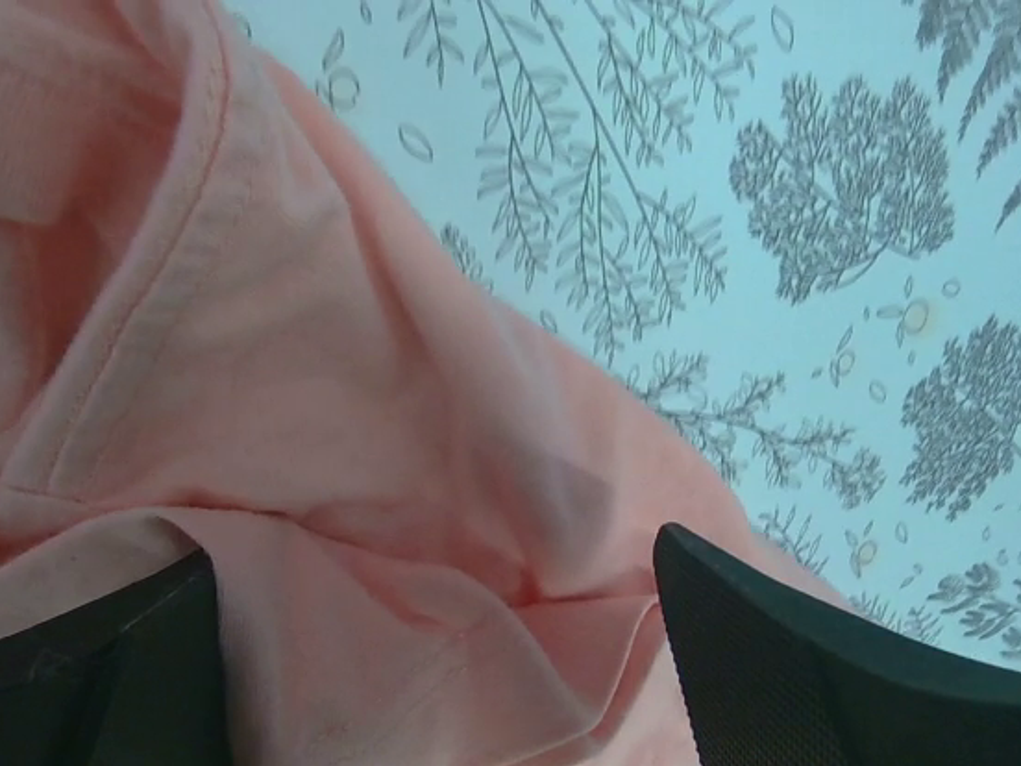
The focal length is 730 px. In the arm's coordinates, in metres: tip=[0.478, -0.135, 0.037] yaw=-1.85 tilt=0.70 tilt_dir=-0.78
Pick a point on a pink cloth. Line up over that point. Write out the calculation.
Pink cloth: pixel (182, 332)
Where the gripper would land: (455, 530)
Gap right in the image ≈ -0.049 m
Gap up in the image ≈ 0.043 m
Image right, in the arm's axes = (cos(yaw), sin(yaw)) = (cos(-1.85), sin(-1.85)) = (-0.276, -0.961)
Image up, in the arm's axes = (-sin(yaw), cos(yaw)) = (0.961, -0.276)
Move = gap right × image right + gap up × image up = -0.049 × (-0.276, -0.961) + 0.043 × (0.961, -0.276) = (0.055, 0.035) m
New position = tip + move = (0.478, -0.135) + (0.055, 0.035) = (0.533, -0.100) m
Length of the move = √(0.055² + 0.035²) = 0.065 m
Lined up before the move (within 0.02 m)? 0.065 ≥ 0.02, so no
